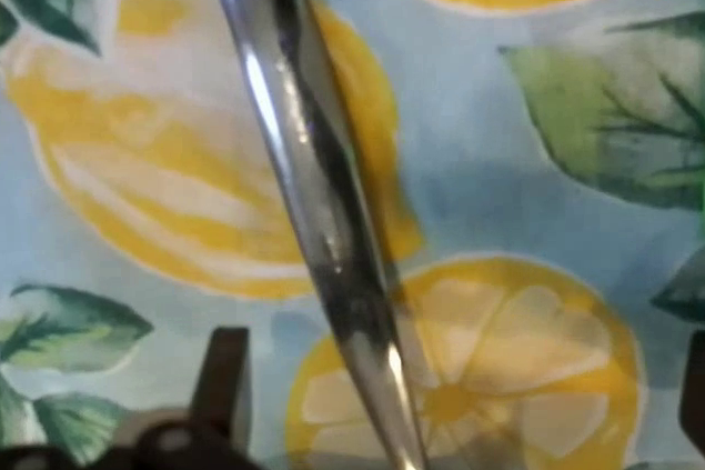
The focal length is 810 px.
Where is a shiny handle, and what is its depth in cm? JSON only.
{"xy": [284, 57], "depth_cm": 15.3}
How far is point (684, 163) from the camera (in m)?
0.153
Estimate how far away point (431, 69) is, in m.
0.153
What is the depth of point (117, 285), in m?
0.180
